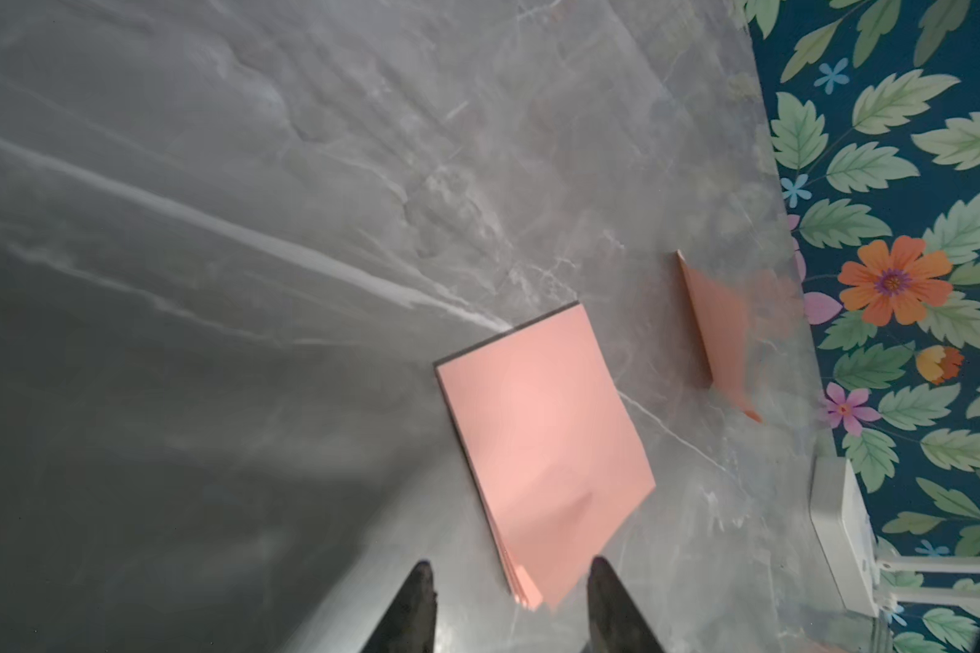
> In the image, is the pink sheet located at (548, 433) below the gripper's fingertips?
No
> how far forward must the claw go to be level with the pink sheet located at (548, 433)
5.3 cm
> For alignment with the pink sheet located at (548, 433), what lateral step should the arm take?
Right 1.0 cm
